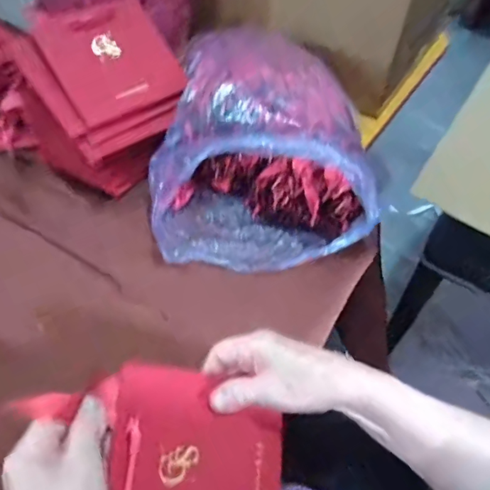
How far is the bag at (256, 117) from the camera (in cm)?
55.5
